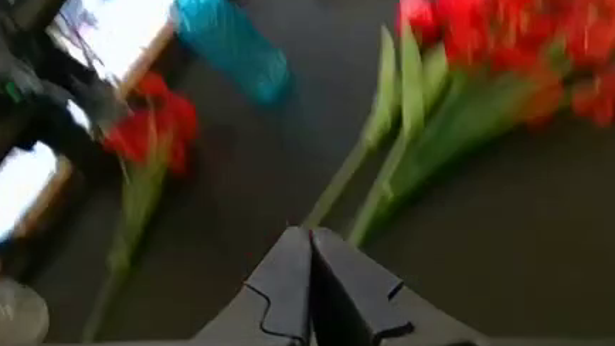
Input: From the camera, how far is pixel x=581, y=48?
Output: 26.6 centimeters
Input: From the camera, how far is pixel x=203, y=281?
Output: 40.4 centimeters
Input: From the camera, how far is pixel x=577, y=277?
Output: 24.8 centimeters
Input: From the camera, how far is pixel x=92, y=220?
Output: 57.5 centimeters
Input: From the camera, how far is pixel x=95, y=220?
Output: 57.0 centimeters
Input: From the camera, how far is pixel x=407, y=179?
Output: 31.8 centimeters
